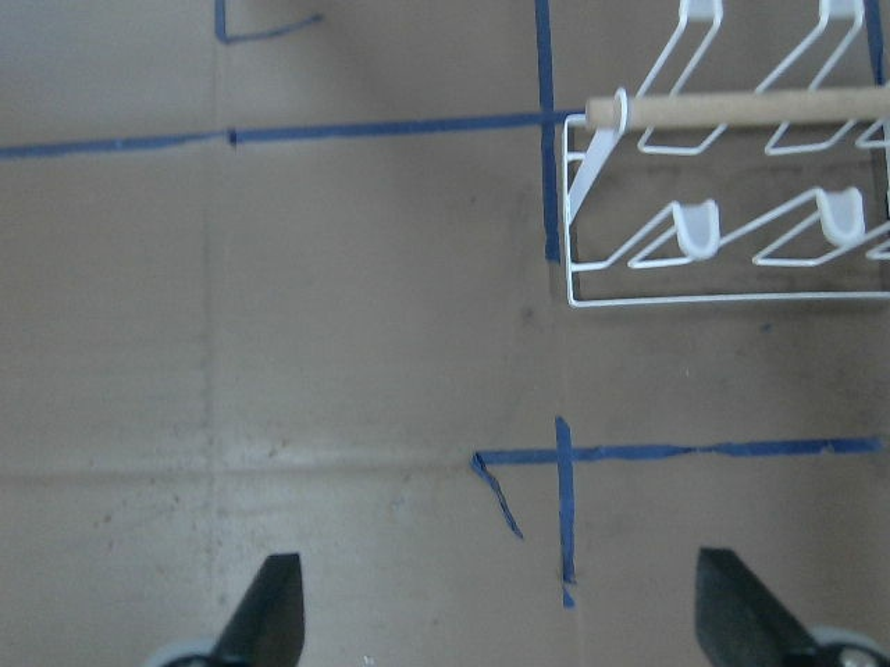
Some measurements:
Is the wooden dowel seen at [751, 106] located at the right of the gripper, in this picture? Write 1 for yes and 0 for no.
1

What advance is still needed to bring the fingertips level with the wooden dowel seen at [751, 106]? In millimeters, please.
145 millimetres.

